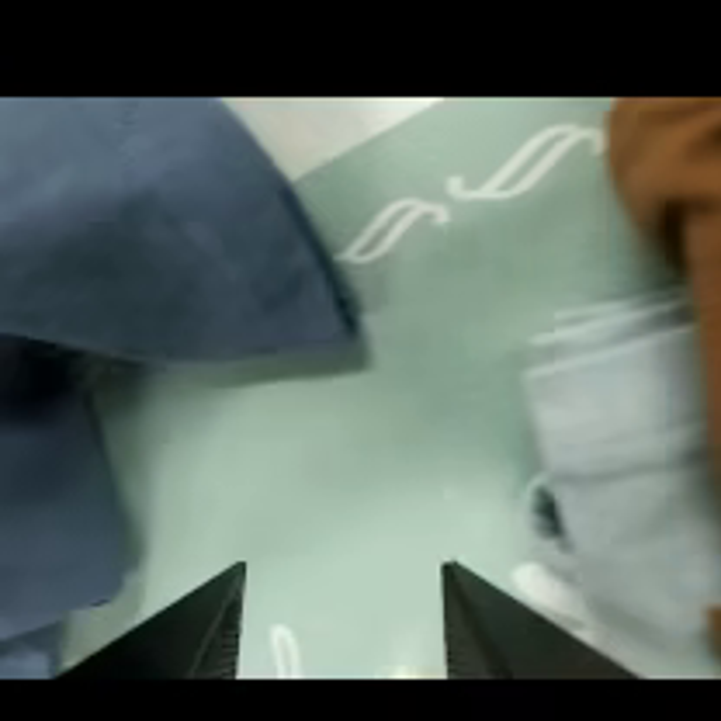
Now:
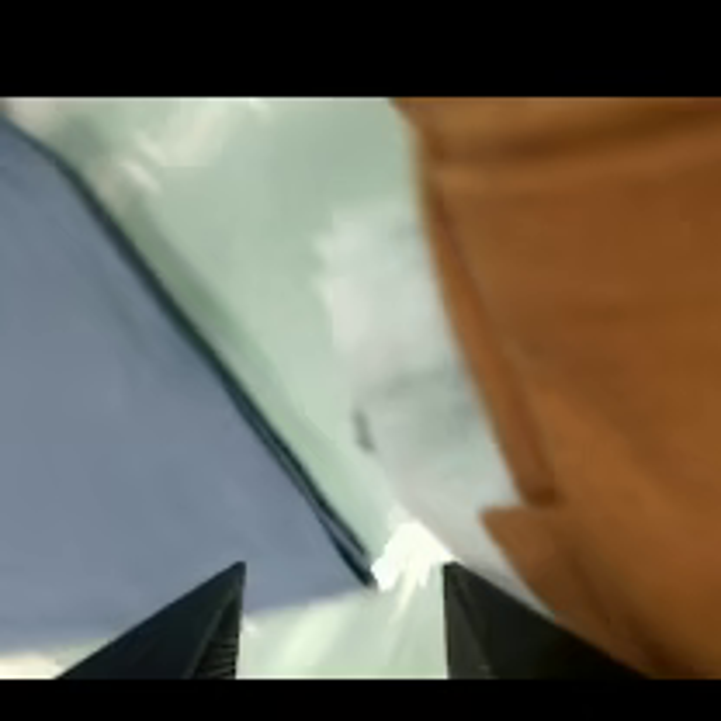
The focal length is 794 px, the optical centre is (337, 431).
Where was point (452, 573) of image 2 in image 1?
on the gripper
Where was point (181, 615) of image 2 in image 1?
on the gripper
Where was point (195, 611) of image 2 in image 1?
on the gripper
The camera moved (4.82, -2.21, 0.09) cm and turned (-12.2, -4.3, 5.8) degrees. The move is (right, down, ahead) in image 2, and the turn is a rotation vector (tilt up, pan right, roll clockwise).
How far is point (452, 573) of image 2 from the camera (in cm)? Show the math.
Match in image 1: it moves with the camera, so can't triangulate
Depth by eye ~ 18.8 cm
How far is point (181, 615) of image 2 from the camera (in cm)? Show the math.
Match in image 1: it moves with the camera, so can't triangulate
Depth by eye ~ 15.8 cm
